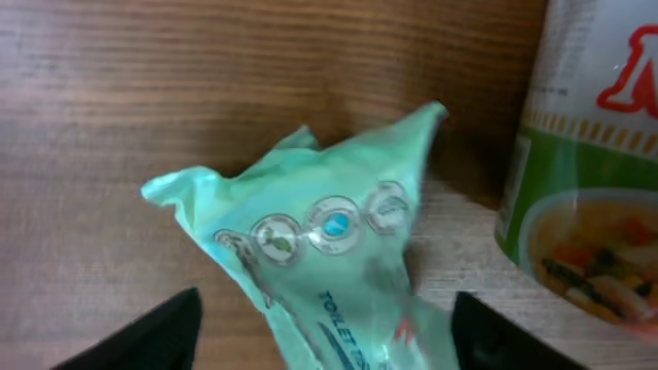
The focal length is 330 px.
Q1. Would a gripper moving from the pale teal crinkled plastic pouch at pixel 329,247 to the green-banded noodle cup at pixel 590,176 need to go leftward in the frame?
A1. no

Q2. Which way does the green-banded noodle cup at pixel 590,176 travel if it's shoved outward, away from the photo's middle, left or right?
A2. right

